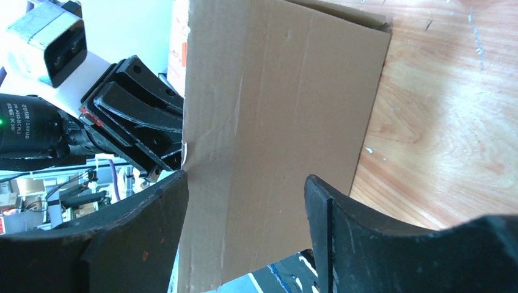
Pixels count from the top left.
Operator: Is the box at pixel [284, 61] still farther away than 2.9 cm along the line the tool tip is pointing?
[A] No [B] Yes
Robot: B
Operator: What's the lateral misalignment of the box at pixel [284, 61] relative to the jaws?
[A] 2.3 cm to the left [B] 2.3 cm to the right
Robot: B
